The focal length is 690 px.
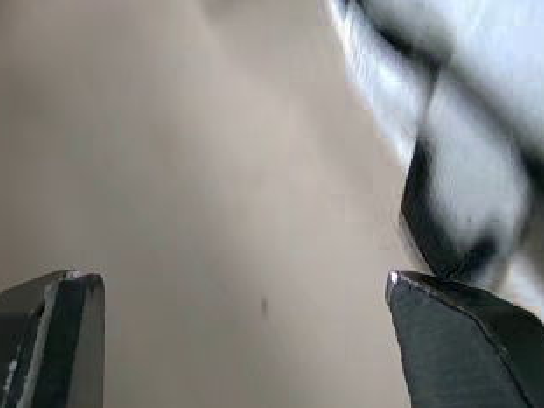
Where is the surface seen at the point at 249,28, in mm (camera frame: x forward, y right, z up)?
(201, -7, 51)

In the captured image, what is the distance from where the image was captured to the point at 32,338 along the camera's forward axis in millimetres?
70

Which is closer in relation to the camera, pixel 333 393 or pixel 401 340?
pixel 401 340

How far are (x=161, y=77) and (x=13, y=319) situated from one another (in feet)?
0.470

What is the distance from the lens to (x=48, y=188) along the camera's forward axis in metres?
0.207

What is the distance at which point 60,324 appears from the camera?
7.3 cm

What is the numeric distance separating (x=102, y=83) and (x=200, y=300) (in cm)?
8.5

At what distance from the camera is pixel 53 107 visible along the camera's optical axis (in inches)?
8.65

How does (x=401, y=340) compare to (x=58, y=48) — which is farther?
(x=58, y=48)

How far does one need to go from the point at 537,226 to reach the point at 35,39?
19.7 centimetres

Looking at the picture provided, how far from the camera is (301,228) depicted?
0.168m

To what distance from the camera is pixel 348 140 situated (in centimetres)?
17.3

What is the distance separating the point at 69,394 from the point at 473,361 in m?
0.044

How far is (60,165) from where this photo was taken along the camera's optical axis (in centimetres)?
20.8

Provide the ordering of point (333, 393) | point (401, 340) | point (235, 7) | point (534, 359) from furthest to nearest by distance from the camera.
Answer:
point (235, 7), point (333, 393), point (401, 340), point (534, 359)

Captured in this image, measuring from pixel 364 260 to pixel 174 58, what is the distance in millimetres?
91

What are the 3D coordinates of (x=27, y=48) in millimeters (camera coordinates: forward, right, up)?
(237, -88, 56)

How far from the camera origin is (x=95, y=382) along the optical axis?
0.083 m

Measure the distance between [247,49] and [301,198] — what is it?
52 mm

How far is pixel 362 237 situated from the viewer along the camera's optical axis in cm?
16.1

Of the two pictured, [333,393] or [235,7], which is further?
[235,7]

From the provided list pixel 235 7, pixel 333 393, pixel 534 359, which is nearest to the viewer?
pixel 534 359

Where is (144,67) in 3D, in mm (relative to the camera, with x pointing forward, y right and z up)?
(211, -40, 42)
